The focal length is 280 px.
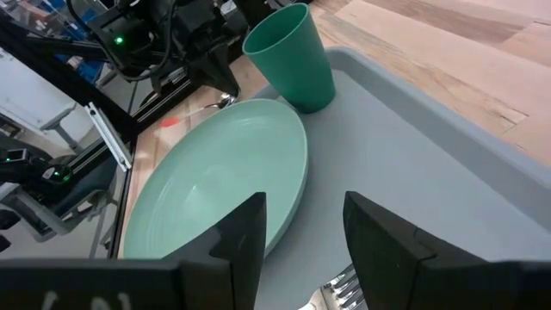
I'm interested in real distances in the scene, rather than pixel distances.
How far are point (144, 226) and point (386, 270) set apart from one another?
0.333 m

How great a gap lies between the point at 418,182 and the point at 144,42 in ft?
1.412

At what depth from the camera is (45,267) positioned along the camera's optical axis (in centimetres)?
3.4

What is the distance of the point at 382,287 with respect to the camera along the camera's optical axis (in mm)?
73

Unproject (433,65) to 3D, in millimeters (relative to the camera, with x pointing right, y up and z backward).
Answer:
(160, 96, -287)

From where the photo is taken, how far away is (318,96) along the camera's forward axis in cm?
31.7

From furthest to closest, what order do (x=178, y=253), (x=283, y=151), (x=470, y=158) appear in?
1. (x=283, y=151)
2. (x=470, y=158)
3. (x=178, y=253)

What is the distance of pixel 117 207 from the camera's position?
462mm

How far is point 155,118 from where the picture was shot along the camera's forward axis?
23.83 inches

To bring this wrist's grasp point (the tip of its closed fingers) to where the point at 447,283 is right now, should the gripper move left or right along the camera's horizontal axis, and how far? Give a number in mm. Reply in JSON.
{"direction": "right", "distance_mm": 19}

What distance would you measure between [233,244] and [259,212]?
0.073 ft

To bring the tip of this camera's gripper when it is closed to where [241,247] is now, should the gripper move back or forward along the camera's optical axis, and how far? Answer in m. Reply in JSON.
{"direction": "back", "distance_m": 0.044}

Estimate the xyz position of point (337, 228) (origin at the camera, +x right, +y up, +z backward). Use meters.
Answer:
(0.049, -0.060, -0.235)

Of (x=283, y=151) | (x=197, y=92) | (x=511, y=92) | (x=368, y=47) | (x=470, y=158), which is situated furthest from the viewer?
(x=197, y=92)

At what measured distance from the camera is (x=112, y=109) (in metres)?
0.571

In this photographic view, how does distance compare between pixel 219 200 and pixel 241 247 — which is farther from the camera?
pixel 219 200

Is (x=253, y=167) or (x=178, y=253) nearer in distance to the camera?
(x=178, y=253)

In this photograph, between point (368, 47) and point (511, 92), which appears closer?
point (511, 92)

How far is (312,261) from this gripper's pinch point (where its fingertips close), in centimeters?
13.8

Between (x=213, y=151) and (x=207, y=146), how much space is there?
12 mm

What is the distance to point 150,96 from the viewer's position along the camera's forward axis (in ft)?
2.191

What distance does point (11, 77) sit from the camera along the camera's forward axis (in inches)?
112.93

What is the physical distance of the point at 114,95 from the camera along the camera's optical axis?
1.920ft

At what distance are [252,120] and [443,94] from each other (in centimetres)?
21.8

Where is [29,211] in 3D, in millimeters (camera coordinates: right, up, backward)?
(-1133, -243, -1249)

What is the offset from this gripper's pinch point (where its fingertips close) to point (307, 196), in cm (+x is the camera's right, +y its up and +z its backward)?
(1.7, -1.9, -16.0)

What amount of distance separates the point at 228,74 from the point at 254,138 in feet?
0.467
